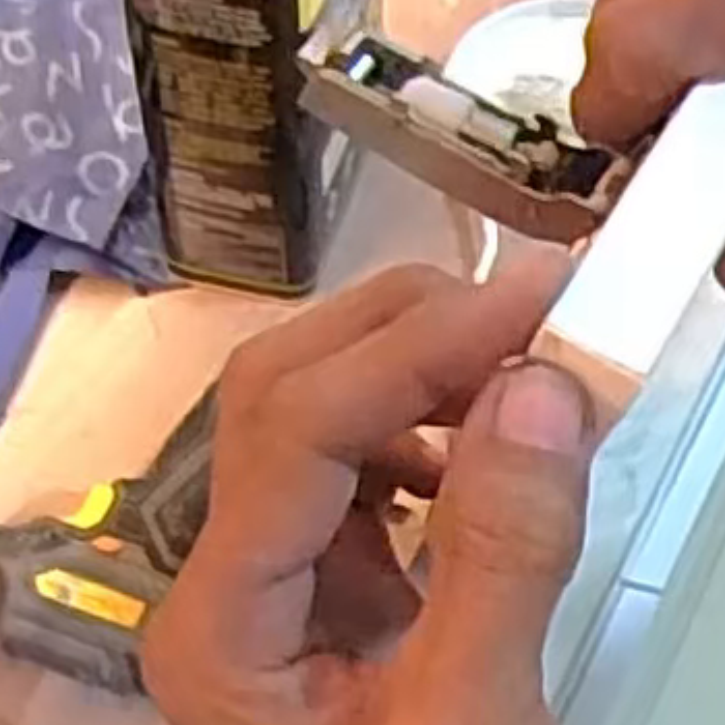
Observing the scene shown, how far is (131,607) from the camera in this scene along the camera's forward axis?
2.010 ft

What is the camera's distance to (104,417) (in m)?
0.72

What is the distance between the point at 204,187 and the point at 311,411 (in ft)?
1.55

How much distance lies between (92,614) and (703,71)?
0.42 m

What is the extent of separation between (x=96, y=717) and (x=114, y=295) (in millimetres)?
244

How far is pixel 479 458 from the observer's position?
0.24m

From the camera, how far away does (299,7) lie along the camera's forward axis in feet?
2.01

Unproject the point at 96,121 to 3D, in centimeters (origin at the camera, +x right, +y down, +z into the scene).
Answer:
(-14.5, -13.1, 78.4)

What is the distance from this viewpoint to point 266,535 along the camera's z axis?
24.8 centimetres

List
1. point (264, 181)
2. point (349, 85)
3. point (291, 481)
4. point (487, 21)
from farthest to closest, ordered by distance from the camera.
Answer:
point (487, 21) → point (264, 181) → point (349, 85) → point (291, 481)

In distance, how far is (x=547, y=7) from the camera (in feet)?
2.91

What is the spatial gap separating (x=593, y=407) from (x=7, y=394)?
0.53 metres

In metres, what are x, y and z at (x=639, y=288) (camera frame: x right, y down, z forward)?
(0.049, -0.013, 0.244)

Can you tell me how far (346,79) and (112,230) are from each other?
1.592 feet

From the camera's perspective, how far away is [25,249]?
76.9 centimetres

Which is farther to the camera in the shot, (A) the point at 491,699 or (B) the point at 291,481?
(B) the point at 291,481

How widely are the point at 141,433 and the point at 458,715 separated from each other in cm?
51.3

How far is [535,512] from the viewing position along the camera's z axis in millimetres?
228

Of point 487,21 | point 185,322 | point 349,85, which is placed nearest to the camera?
point 349,85

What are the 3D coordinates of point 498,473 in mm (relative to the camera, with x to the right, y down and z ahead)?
(23, 19, 233)

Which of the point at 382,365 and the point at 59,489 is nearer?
the point at 382,365

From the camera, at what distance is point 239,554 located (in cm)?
25.0
